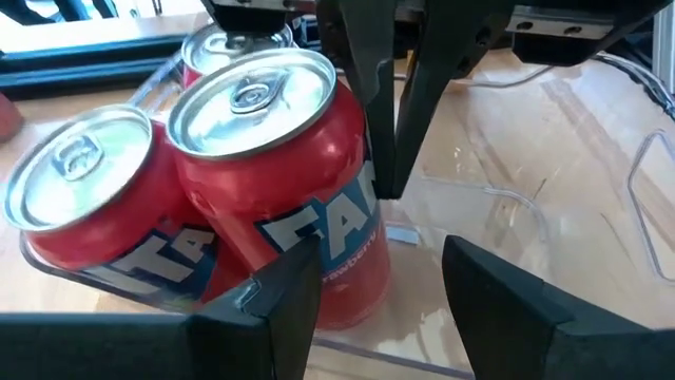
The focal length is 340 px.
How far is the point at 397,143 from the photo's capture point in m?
0.124

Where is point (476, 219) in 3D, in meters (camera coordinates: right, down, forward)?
(0.083, 0.016, 0.210)

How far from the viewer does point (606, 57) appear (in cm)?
29.2

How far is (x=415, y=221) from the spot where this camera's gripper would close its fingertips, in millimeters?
108

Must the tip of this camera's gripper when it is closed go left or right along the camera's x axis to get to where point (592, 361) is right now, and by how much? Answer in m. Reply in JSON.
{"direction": "right", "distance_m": 0.025}

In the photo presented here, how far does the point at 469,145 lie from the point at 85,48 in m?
0.365

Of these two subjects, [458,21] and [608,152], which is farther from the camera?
[608,152]

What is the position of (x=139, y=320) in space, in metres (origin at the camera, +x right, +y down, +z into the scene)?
(-0.021, 0.013, 0.035)

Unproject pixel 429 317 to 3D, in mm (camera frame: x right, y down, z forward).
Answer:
(47, 65, 179)

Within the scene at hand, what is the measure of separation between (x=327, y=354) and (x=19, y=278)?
0.192 metres

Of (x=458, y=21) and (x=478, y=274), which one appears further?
(x=458, y=21)

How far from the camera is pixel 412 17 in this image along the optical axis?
12.5 cm

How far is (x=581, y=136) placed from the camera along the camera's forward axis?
242 mm

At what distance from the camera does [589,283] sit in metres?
0.183

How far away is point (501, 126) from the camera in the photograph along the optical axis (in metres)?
0.252

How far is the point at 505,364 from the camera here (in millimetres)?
69

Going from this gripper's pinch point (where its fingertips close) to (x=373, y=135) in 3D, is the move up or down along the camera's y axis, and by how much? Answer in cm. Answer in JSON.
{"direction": "up", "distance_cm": 4.0}

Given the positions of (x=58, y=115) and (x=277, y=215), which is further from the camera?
(x=58, y=115)

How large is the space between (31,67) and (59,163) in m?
0.326

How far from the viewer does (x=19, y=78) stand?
31.3 cm

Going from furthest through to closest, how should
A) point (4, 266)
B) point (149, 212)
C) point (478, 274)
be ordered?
1. point (4, 266)
2. point (149, 212)
3. point (478, 274)

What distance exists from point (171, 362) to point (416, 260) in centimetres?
17.3

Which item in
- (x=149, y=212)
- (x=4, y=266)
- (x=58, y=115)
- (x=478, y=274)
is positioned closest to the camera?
(x=478, y=274)

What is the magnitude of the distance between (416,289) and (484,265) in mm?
112

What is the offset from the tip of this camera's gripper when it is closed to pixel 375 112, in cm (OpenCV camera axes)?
(0.3, -4.8, 1.4)

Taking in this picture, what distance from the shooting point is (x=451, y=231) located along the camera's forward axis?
0.206 m

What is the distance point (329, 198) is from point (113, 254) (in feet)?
0.210
